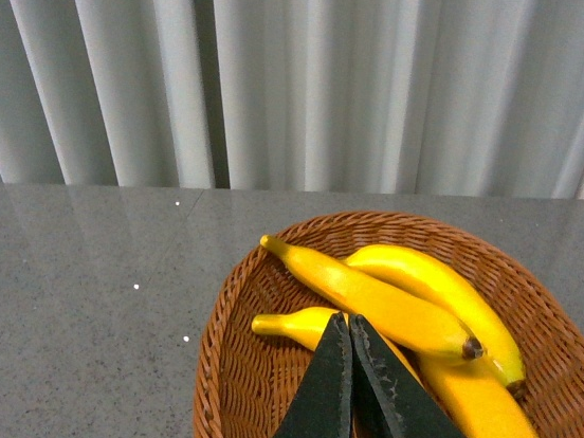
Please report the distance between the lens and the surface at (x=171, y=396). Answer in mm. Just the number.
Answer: 318
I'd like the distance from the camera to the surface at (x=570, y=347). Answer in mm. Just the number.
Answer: 276
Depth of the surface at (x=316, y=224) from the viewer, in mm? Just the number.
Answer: 416
